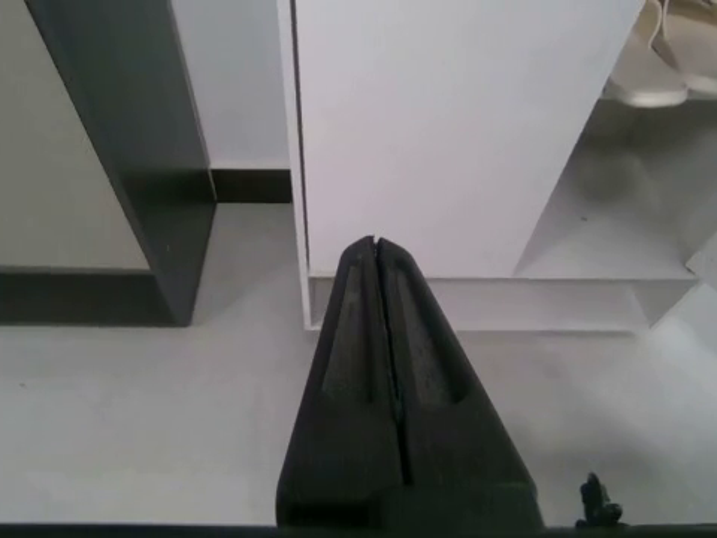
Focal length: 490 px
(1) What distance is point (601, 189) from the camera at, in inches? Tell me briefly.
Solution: The camera is separated from point (601, 189) by 29 in.
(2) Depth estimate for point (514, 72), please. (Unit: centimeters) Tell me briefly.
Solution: The distance from the camera to point (514, 72) is 41 cm.
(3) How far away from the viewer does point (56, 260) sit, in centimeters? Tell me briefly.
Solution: From the lens, point (56, 260) is about 60 cm away.
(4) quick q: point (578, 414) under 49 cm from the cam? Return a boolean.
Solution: false
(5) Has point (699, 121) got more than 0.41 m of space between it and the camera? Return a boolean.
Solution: true
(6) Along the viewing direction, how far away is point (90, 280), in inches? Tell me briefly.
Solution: The depth of point (90, 280) is 30 in.
